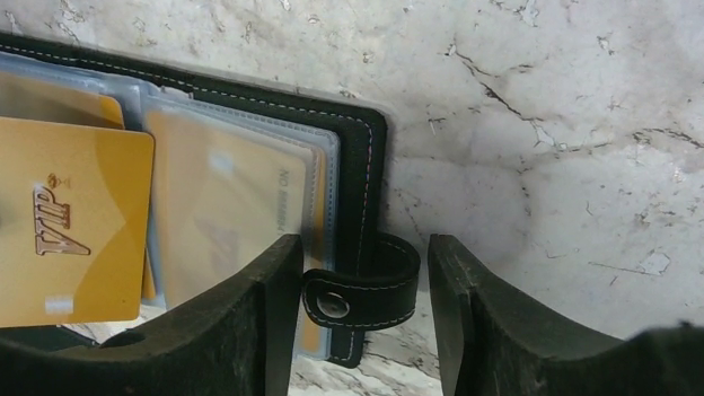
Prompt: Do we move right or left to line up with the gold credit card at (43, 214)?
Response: left

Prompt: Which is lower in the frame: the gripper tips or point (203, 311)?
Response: point (203, 311)

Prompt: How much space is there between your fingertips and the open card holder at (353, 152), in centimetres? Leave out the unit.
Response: 3.0

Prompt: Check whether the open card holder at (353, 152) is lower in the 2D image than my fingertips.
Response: no

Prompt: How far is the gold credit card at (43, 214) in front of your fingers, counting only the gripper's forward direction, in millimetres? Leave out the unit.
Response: 10

